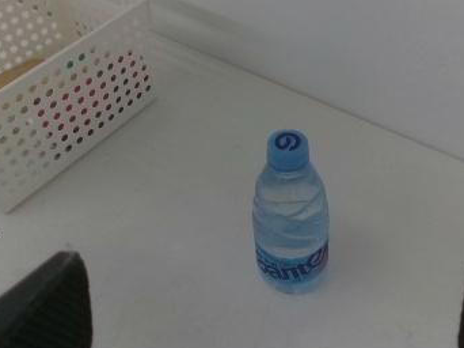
- From where this photo was taken, how far away is the bottle seen at (289, 204)?
- 46.0 cm
- Is the bottle seen at (289, 204) left or right of the gripper, and by how much?
- right: 2.9 cm
